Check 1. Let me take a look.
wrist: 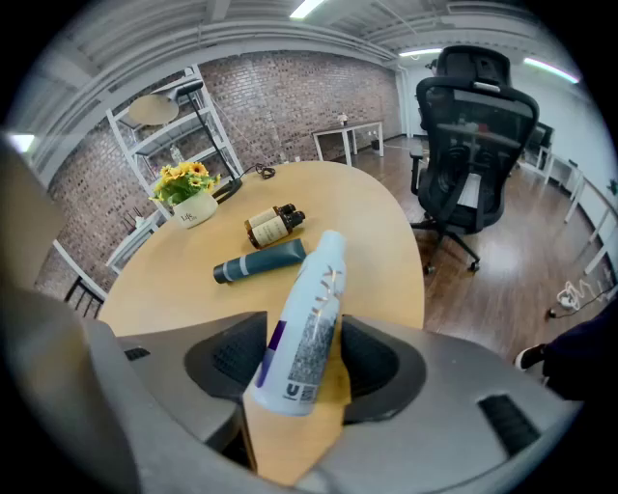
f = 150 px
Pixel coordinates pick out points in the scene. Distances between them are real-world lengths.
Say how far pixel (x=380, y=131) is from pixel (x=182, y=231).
340.6 cm.

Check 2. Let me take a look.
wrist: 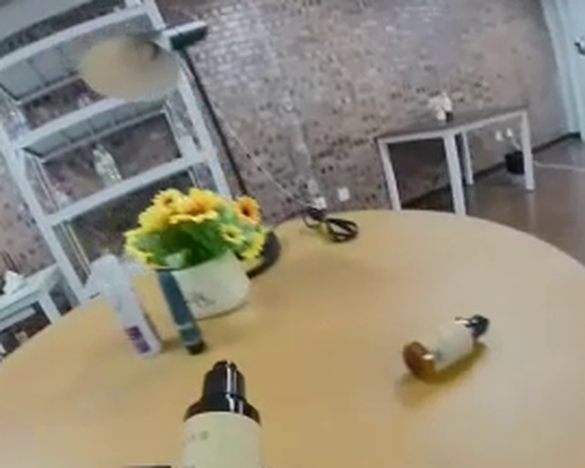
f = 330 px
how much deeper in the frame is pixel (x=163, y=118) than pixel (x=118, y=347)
177.9 cm.

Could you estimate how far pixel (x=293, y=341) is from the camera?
34.5 cm.

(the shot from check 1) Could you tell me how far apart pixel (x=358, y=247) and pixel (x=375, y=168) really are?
269.1 cm.

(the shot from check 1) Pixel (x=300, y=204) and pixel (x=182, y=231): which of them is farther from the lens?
Pixel (x=182, y=231).

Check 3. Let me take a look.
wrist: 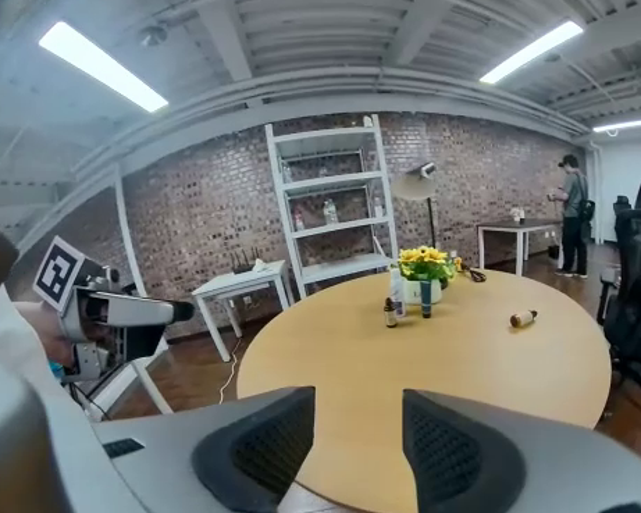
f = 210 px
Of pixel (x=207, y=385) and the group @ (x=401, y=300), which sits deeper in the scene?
Pixel (x=207, y=385).

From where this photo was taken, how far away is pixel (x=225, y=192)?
248.4 cm.

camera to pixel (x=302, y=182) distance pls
184.5 cm.

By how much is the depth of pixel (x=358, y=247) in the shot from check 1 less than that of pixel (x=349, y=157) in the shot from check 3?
229.3 cm.

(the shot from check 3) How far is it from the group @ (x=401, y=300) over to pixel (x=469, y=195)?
290.8 cm.

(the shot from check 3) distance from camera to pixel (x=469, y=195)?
251.9 cm.

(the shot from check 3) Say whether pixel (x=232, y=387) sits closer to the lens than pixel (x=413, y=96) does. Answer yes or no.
Yes.

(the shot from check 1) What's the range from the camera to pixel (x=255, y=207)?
32.2 cm.

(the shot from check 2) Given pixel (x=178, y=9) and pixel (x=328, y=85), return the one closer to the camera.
Pixel (x=178, y=9).

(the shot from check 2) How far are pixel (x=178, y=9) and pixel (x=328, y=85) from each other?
129.4 cm.

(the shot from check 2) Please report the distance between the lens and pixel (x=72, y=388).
35.1 cm.

